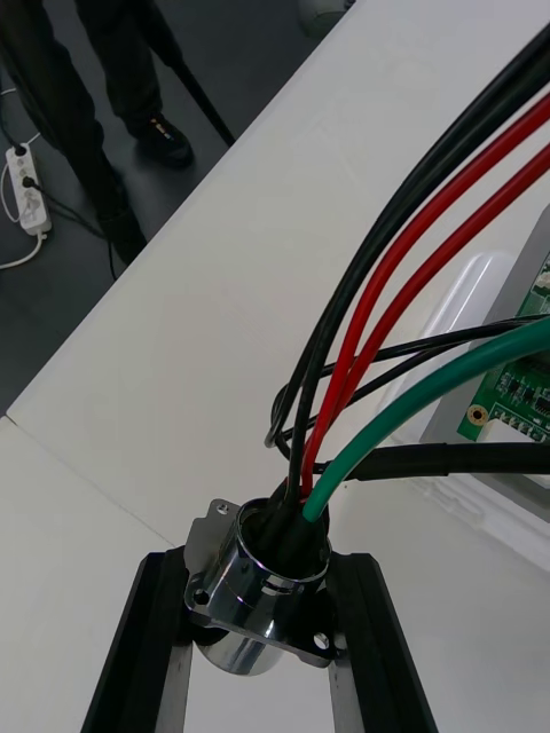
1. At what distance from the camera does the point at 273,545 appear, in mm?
Looks like 97 mm.
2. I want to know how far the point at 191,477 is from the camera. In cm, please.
Looks like 34.4 cm.
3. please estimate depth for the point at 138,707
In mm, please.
Approximately 67 mm.
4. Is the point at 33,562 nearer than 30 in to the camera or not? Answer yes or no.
yes
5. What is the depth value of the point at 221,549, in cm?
Estimated at 10.2 cm.
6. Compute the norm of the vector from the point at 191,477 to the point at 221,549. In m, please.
0.251 m
